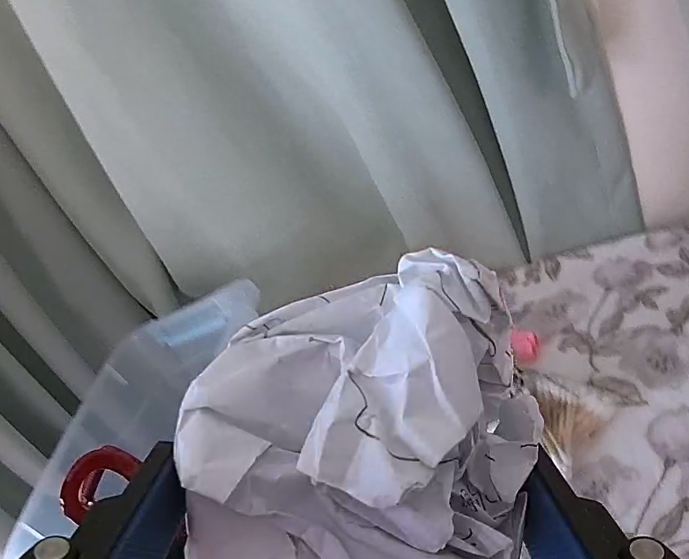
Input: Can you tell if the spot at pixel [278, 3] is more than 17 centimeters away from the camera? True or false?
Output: True
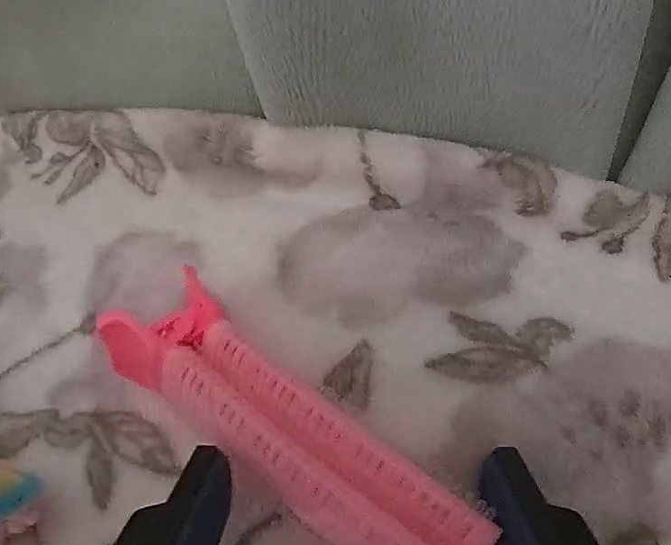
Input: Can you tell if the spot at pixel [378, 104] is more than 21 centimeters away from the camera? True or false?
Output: False
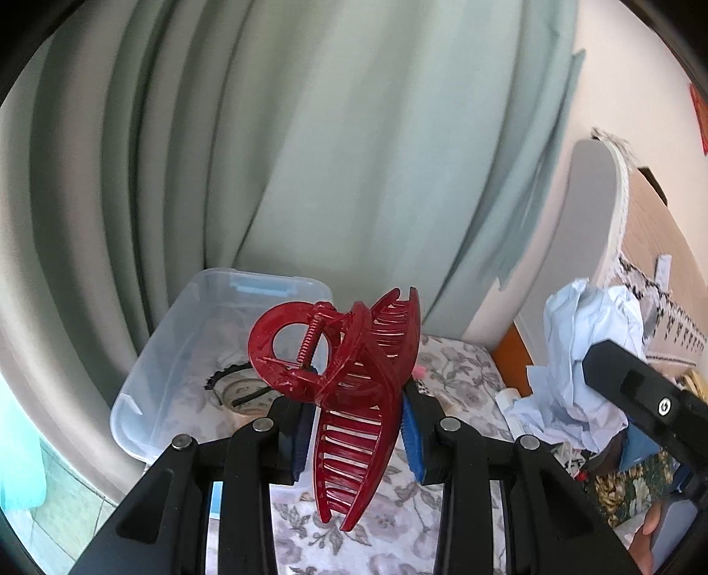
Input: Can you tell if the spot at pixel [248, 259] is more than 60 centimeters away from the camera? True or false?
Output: False
